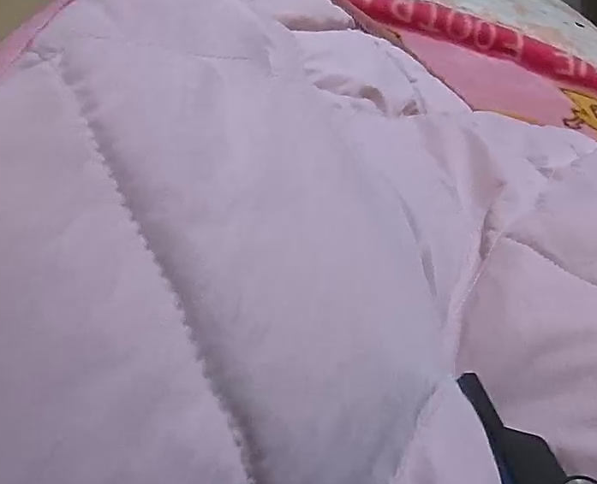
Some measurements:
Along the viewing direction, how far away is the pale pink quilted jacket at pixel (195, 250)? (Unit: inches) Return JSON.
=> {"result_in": 2.9}
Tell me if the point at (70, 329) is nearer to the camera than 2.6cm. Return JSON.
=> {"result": false}
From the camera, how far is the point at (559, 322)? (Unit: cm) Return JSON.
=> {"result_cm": 12.5}
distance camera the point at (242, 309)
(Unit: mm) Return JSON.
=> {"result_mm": 71}
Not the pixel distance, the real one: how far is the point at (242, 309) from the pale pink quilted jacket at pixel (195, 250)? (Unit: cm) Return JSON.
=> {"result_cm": 1.1}
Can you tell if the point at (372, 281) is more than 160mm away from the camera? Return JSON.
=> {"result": false}
